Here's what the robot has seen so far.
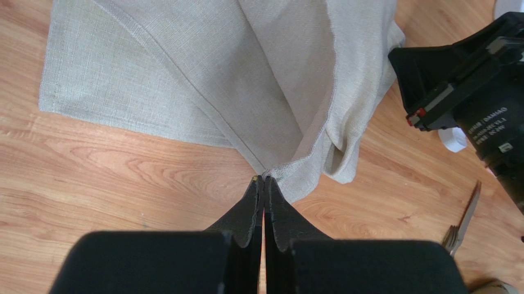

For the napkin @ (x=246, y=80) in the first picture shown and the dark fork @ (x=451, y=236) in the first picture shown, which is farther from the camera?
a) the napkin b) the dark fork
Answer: b)
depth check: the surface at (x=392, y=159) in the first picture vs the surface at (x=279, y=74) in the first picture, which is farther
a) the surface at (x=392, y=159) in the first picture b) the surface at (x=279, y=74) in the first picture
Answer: a)
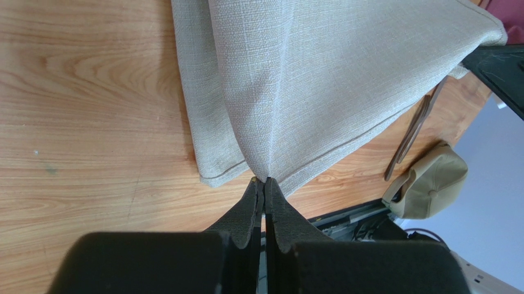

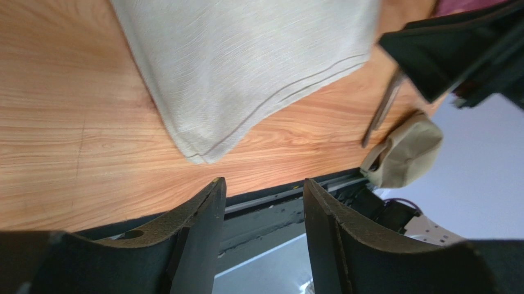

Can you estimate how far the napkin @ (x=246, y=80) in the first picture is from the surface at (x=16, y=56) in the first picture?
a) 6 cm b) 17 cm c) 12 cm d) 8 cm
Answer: b)
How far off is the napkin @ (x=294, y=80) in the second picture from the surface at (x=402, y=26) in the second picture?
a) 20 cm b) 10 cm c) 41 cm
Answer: b)
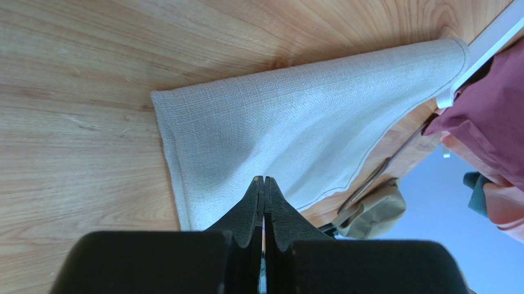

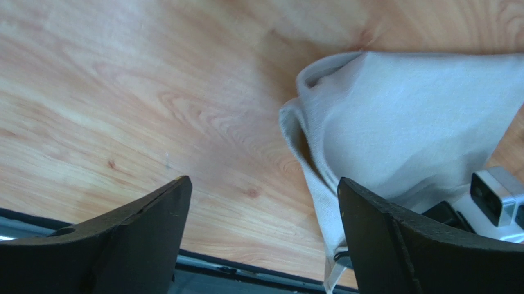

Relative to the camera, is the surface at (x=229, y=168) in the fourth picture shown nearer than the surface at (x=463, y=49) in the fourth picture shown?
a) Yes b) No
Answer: a)
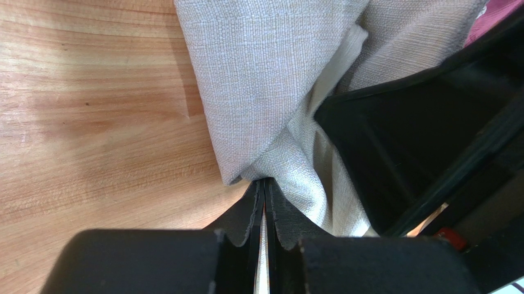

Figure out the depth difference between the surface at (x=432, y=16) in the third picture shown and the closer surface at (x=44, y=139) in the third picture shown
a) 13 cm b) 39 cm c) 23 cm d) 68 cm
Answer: c)
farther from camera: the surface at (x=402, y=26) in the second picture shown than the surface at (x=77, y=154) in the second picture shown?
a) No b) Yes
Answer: b)
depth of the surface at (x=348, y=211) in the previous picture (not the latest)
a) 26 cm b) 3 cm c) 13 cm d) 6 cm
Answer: c)
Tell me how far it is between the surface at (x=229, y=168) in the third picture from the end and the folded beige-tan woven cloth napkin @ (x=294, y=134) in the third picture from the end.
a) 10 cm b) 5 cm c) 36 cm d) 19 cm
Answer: b)
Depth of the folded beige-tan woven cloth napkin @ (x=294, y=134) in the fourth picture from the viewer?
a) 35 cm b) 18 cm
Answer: b)
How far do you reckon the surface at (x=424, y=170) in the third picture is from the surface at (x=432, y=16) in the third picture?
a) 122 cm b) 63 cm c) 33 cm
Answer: c)
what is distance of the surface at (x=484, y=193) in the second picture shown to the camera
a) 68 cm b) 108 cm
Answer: a)
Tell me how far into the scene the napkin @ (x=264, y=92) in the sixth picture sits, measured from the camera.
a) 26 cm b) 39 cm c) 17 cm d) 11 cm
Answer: d)
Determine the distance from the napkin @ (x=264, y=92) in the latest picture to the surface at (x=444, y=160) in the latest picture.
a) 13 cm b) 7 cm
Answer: b)
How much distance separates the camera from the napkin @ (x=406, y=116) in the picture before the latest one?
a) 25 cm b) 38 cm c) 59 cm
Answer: a)
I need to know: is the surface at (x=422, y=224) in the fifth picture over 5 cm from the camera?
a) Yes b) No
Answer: a)
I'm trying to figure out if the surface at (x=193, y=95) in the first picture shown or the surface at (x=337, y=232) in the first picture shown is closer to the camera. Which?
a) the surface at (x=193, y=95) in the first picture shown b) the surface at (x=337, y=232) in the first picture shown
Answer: a)
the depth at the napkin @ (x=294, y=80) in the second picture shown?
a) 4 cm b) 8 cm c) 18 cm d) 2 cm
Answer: c)
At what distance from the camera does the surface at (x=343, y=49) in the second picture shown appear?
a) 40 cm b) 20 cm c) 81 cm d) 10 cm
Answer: b)
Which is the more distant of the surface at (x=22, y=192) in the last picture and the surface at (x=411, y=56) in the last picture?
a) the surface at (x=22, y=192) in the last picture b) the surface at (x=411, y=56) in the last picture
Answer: b)
